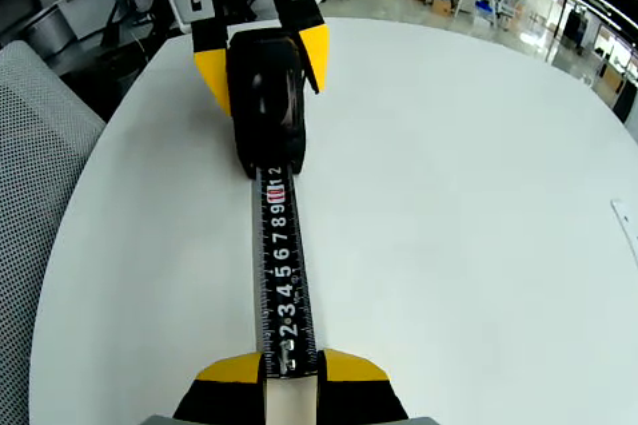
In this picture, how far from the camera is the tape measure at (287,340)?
About 11.6cm

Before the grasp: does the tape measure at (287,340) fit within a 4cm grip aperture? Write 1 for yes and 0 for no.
1

